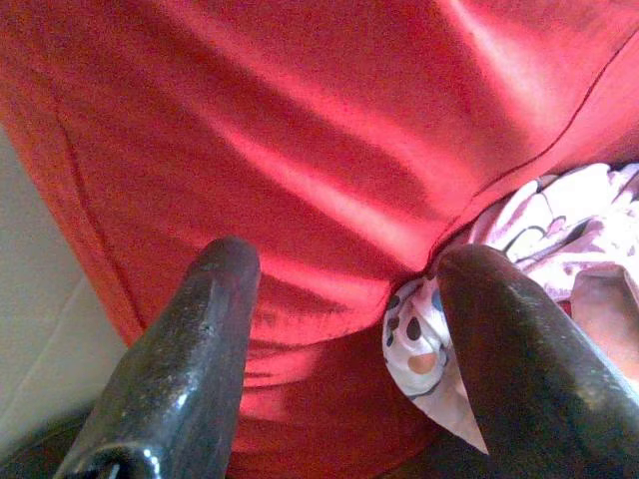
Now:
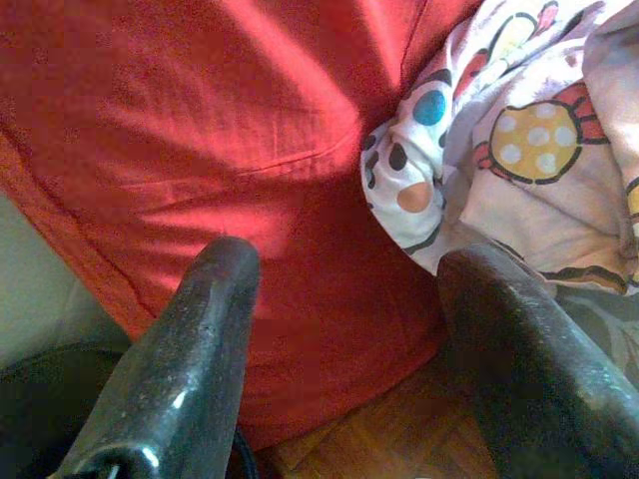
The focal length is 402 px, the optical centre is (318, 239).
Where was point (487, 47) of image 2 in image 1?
[502, 249]
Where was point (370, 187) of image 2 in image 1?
[388, 344]
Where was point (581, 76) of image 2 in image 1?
[570, 296]
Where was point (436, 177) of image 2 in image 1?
[443, 345]
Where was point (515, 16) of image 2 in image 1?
[528, 228]
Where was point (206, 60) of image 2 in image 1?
[286, 304]
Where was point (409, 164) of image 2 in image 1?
[422, 338]
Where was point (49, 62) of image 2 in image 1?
hidden
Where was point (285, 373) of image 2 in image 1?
[290, 458]
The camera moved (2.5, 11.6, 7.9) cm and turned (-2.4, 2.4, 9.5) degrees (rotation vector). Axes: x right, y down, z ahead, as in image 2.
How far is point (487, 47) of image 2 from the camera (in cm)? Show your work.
Match in image 1: (502, 249)
Lens distortion: small
With the camera's turn undone = (502, 249) rotated by (2.4, -2.4, -9.5) degrees = (480, 204)
Parallax in y = 204 - 47 = 157 px
Pixels from centre = 204 - 239 = -35 px
Depth = (focal length · move down - pixels from centre · move ahead) / parallax = (402 · 11.6 - (-35) · 7.9) / 157 = (4663.2 - (-276.5)) / 157 = 4939.7 / 157 = 31.5 cm
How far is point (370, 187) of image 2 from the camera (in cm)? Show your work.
Match in image 1: (388, 344)
Lens distortion: small
With the camera's turn undone = (388, 344) rotated by (2.4, -2.4, -9.5) degrees = (385, 314)
Parallax in y = 314 - 187 = 127 px
Pixels from centre = 314 - 239 = 75 px
Depth = (focal length · move down - pixels from centre · move ahead) / parallax = (402 · 11.6 - 75 · 7.9) / 127 = (4663.2 - 592.5) / 127 = 4070.7 / 127 = 32.1 cm
